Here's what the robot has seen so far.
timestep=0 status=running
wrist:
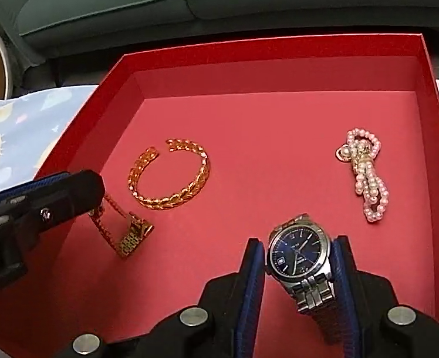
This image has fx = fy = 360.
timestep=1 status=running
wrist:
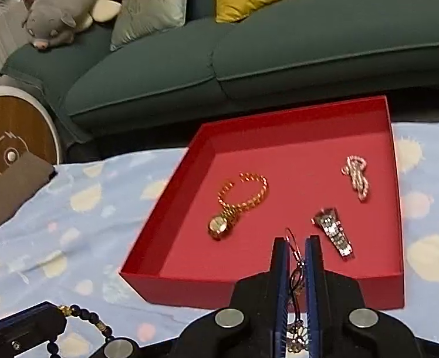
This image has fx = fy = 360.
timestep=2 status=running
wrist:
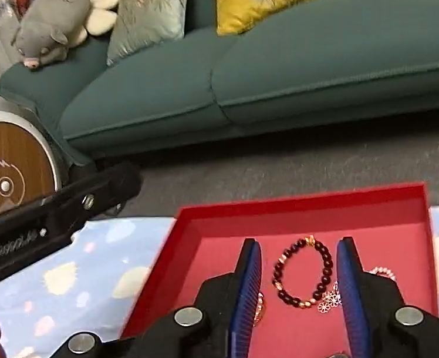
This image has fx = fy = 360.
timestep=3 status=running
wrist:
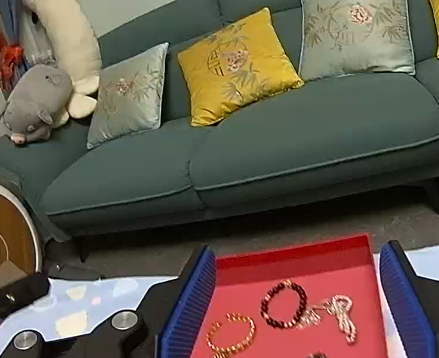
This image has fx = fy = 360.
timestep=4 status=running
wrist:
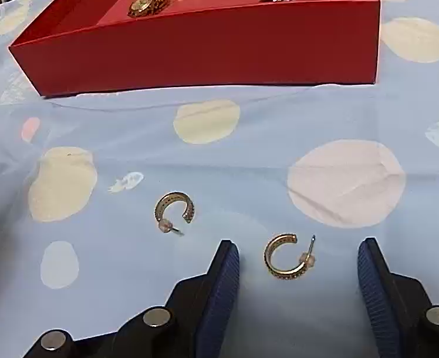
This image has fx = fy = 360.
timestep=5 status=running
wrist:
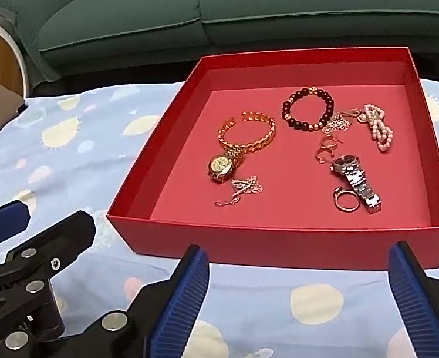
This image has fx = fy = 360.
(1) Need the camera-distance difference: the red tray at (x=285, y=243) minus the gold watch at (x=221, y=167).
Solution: -9.7 cm
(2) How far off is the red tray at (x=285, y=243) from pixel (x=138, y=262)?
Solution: 13.0 cm
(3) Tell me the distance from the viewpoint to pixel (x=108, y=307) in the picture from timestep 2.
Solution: 37.7 cm
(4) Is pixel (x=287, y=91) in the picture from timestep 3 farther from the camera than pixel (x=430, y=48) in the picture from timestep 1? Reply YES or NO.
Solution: YES
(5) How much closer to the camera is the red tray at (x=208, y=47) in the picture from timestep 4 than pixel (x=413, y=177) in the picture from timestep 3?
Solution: 68.8 cm
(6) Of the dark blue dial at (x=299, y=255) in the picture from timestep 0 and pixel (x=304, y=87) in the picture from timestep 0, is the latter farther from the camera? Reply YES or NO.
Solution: YES
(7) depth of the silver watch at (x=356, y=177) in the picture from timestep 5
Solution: 26.9 cm
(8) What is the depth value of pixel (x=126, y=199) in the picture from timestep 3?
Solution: 113.6 cm
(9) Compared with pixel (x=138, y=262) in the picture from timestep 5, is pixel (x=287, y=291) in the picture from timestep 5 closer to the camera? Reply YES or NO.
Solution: YES
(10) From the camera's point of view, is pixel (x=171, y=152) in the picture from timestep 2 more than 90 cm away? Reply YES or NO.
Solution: YES
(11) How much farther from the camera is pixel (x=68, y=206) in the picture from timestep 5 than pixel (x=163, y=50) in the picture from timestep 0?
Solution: 8.8 cm
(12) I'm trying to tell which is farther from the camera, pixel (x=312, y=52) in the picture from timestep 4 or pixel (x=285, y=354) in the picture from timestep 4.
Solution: Pixel (x=312, y=52) in the picture from timestep 4
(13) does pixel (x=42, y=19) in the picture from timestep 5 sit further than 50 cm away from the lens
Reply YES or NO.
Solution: YES
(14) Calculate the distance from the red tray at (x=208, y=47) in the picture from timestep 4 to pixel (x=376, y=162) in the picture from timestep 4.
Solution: 10.0 cm
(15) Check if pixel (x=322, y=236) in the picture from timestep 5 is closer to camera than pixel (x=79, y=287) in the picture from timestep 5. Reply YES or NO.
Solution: YES
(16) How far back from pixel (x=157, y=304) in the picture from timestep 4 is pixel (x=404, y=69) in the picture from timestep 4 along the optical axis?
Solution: 3.2 cm
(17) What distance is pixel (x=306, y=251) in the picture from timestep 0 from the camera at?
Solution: 11.5 cm
